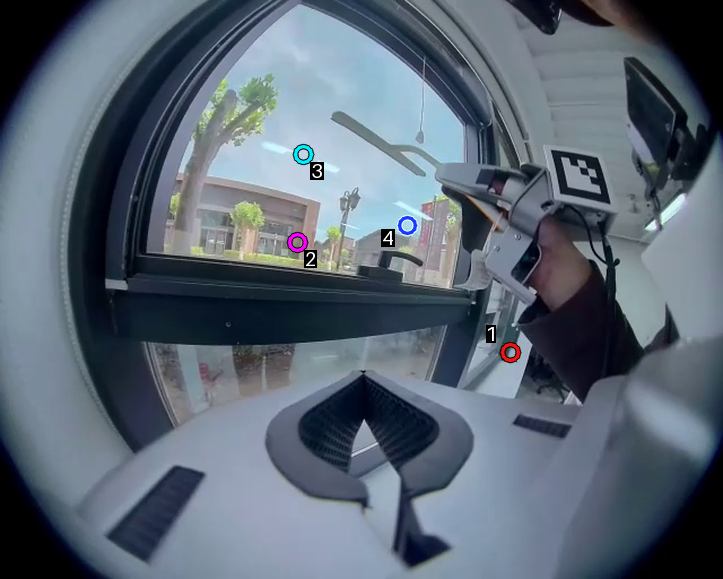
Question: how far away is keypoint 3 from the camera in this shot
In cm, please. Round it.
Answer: 25

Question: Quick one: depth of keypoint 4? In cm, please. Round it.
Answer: 41

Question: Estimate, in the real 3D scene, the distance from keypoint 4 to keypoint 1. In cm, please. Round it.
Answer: 230

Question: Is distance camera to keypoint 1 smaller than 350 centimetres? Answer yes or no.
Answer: yes

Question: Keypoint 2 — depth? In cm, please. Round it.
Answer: 28

